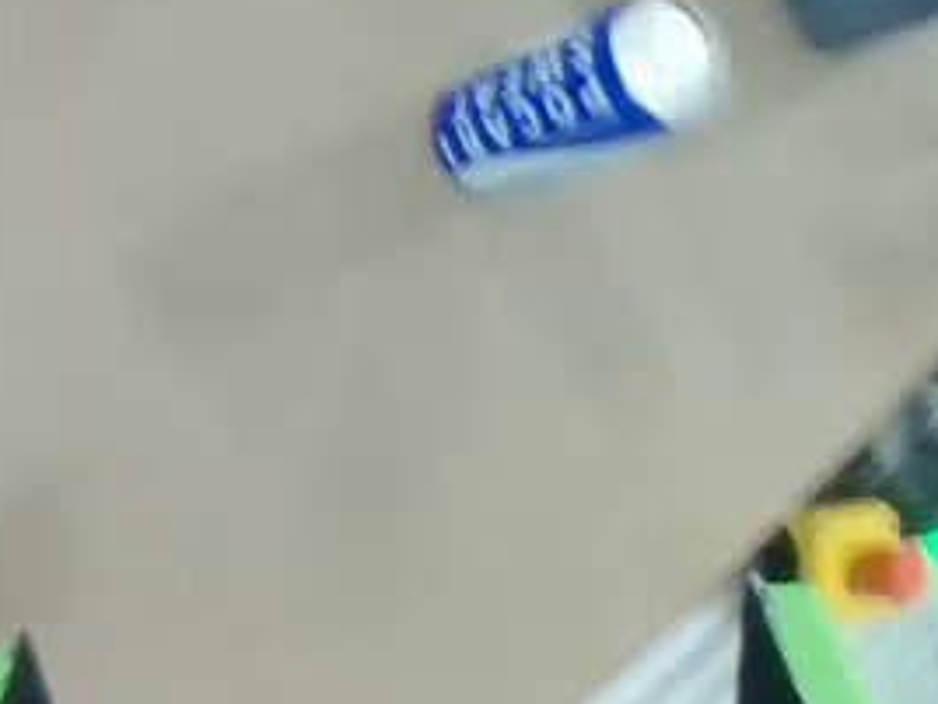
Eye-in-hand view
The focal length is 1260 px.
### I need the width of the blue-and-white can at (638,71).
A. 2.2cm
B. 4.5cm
B

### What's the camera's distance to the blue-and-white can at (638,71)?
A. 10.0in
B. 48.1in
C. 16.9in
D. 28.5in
C

